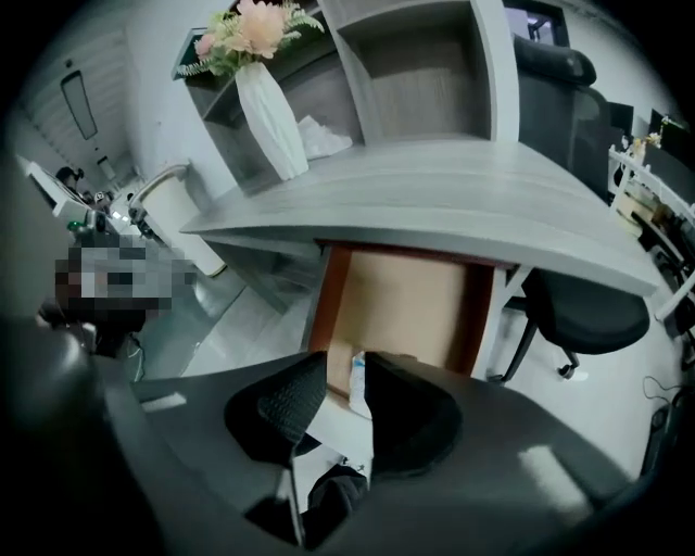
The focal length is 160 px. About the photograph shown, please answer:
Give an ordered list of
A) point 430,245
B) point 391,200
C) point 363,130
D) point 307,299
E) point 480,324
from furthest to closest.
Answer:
point 307,299
point 363,130
point 480,324
point 391,200
point 430,245

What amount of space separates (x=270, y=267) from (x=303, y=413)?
2.841 ft

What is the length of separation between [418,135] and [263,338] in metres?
1.156

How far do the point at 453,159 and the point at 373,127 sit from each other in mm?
262

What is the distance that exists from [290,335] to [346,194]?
91.4 cm

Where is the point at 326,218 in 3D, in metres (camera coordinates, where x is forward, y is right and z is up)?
(0.112, -0.014, 0.039)

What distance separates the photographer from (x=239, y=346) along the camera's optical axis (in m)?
0.803

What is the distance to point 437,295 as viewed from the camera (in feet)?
0.602

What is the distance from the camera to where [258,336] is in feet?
2.995

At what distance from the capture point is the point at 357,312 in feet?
0.749

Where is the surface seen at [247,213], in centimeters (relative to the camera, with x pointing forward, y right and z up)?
(20.5, -14.0, 8.7)

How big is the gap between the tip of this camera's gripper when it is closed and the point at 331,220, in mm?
89

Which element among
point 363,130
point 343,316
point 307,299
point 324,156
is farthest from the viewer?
point 307,299

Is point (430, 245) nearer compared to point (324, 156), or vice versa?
point (430, 245)

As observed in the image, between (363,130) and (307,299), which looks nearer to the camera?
(363,130)

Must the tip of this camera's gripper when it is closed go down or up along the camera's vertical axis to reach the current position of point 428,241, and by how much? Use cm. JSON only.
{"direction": "up", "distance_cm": 6.9}

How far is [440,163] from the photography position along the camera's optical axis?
13.4cm

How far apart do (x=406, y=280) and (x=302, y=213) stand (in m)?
0.149

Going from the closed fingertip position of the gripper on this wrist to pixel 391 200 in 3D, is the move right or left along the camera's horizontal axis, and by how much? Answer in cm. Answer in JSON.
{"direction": "right", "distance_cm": 3.8}

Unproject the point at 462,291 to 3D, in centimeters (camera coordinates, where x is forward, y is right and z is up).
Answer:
(17.0, 13.7, -2.0)

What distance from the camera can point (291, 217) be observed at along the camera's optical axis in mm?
134

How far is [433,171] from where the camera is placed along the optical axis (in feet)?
0.403

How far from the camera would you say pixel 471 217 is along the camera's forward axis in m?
0.070

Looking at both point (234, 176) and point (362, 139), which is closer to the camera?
point (362, 139)

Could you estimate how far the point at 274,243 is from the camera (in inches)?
9.51

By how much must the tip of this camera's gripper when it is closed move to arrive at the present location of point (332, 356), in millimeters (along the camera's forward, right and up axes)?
(122, -13, -69)
